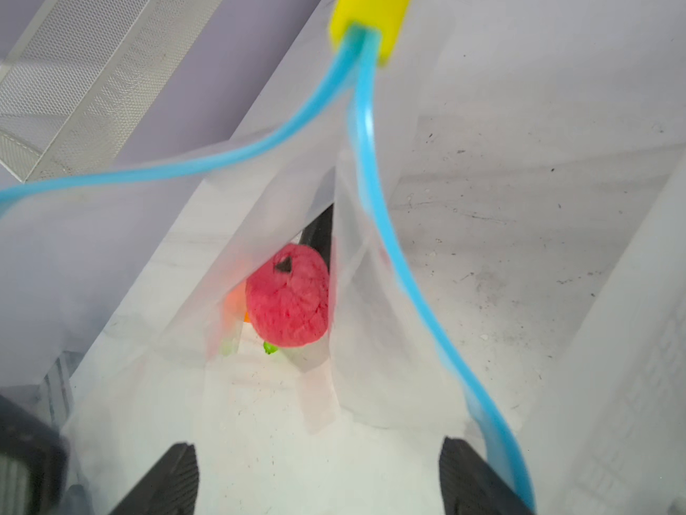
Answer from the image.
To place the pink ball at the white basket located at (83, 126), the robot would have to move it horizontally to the left in the image.
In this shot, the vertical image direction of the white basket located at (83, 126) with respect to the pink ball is up.
